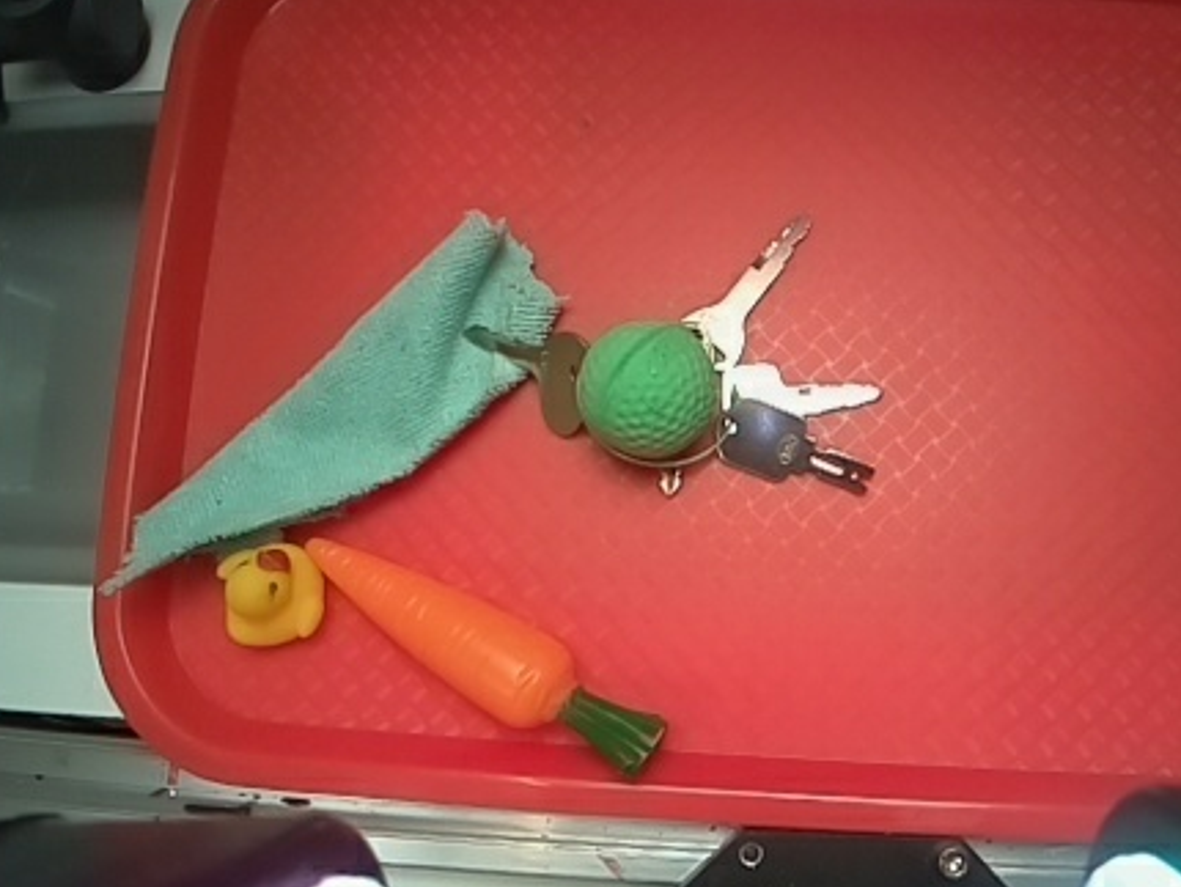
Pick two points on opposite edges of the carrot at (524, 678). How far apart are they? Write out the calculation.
Actual span ≈ 12.5 cm
Edges: (337, 541), (642, 765)
Span in the image = √((642 - 337)² + (765 - 541)²) = 378 px
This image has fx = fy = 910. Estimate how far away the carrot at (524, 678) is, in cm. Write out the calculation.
Distance from the camera = focal length · actual span / span in the image = 910 · 12.5 / 378 = 30.1 cm
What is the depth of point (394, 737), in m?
0.29
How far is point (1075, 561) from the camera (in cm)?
29.0
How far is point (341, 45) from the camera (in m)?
0.32
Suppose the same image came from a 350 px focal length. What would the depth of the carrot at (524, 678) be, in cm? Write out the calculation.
Distance from the camera = focal length · actual span / span in the image = 350 · 12.5 / 378 = 11.6 cm
